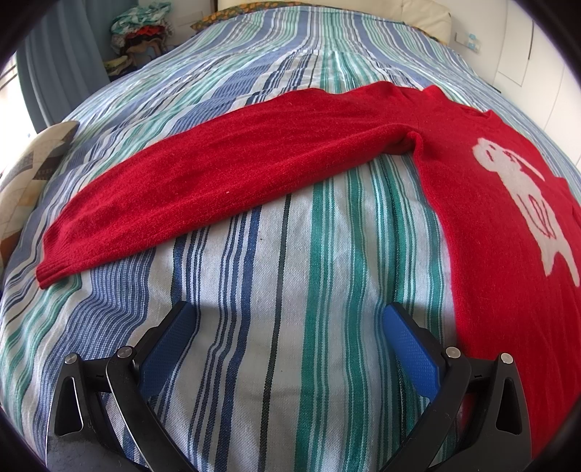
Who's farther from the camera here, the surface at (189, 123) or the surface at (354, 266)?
The surface at (189, 123).
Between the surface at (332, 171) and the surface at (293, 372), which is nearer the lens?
The surface at (293, 372).
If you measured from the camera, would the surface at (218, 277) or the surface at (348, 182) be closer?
The surface at (218, 277).
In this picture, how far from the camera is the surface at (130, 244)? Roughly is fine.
11 cm.
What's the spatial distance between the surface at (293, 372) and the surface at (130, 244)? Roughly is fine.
11 cm.
